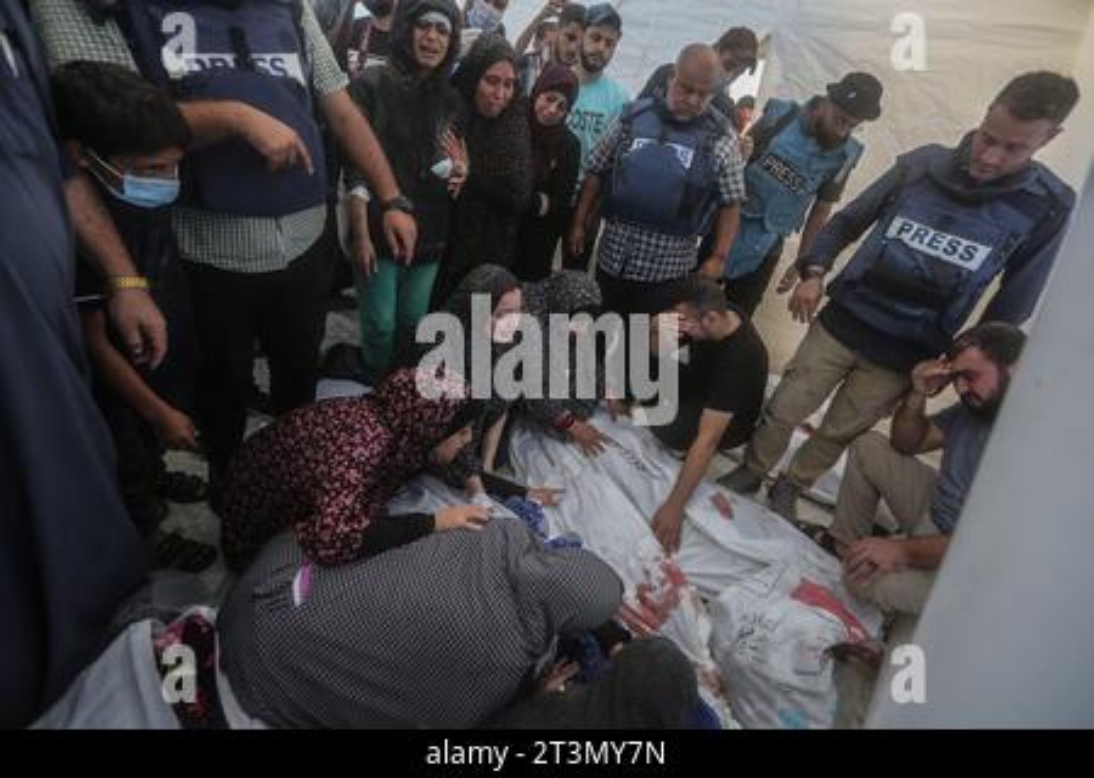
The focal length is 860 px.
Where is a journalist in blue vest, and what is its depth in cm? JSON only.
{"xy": [915, 278], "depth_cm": 268.3}
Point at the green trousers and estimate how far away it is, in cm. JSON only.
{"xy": [392, 312], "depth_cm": 314.1}
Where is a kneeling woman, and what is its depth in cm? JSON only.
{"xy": [409, 626], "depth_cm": 189.9}
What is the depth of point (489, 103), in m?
3.009
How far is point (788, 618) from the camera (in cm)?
237.7
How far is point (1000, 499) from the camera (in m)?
1.230
